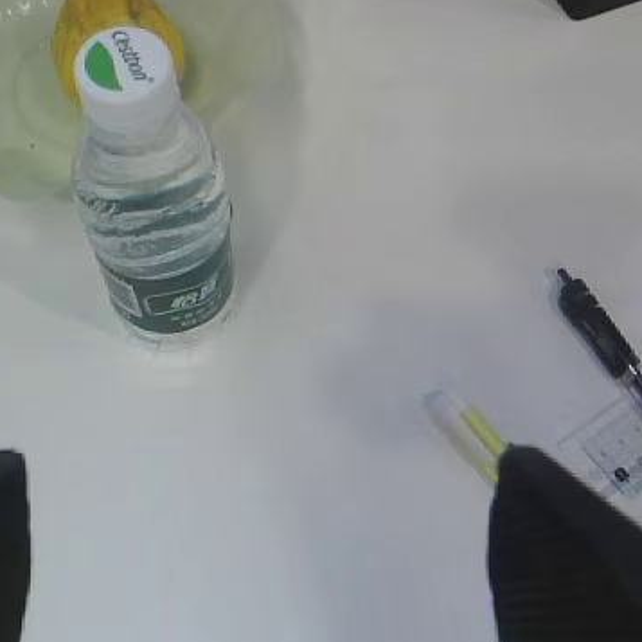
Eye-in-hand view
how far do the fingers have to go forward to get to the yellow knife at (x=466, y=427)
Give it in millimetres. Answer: Roughly 247 millimetres ahead of the tips.
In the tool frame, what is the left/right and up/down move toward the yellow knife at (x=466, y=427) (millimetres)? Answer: In the gripper's own frame, pointing the fingers straight at the yellow knife at (x=466, y=427) calls for a shift of 97 millimetres right and 132 millimetres down.
